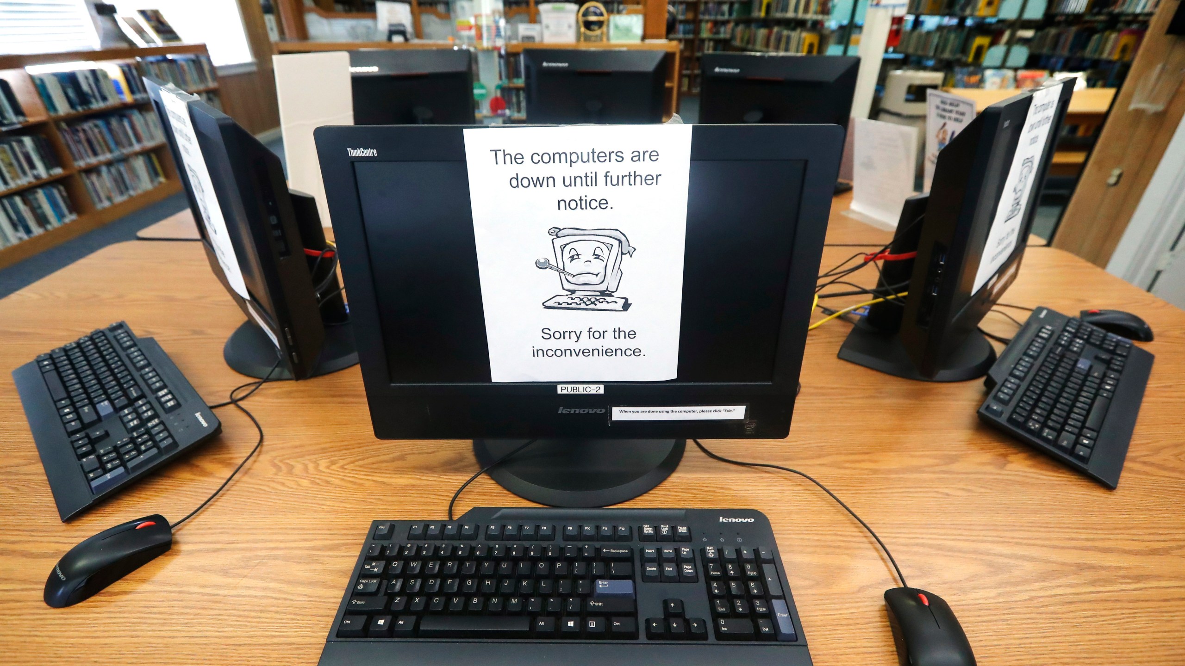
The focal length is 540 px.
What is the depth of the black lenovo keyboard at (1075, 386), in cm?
82.8
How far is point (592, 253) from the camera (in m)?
0.587
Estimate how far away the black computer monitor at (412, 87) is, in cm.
150.0
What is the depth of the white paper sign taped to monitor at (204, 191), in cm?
81.2
